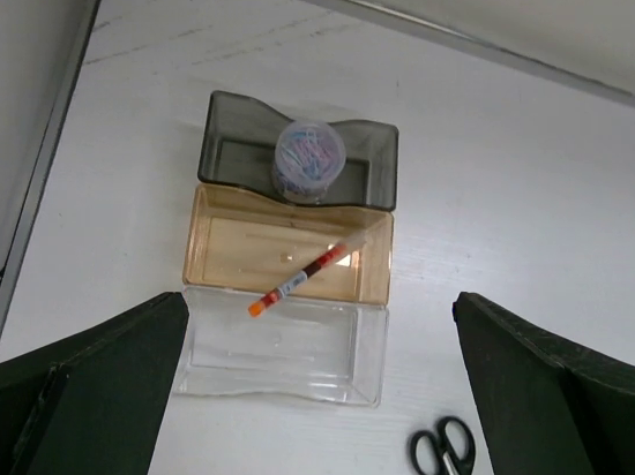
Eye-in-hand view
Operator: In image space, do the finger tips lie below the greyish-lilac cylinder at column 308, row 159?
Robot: yes
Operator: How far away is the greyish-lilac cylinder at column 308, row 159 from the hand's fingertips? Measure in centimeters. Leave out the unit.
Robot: 25.3
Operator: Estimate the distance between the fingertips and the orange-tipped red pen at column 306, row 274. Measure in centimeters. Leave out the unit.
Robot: 22.5
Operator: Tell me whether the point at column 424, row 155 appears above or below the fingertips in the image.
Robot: above
